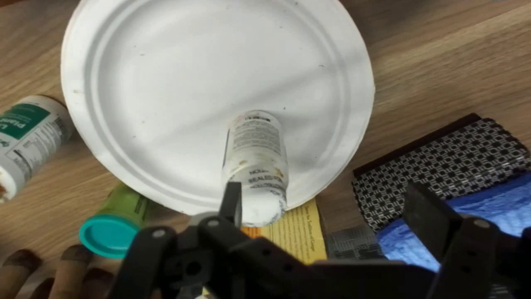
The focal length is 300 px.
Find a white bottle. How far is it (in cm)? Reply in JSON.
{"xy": [256, 165], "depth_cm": 18.8}
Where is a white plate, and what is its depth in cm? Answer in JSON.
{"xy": [186, 62], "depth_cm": 21.7}
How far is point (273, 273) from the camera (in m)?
0.083
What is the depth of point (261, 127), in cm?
22.3
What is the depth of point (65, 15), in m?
0.199
